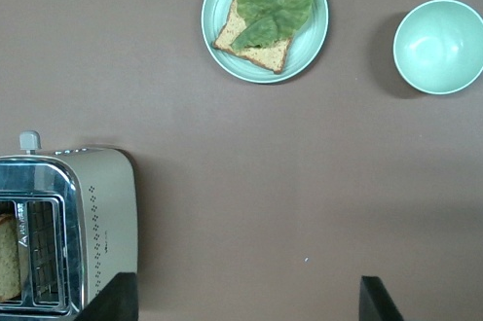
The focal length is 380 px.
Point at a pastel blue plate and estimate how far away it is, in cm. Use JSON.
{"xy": [307, 43], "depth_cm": 59.6}
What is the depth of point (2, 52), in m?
0.65
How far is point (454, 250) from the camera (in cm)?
61.3
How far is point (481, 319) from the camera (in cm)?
61.8
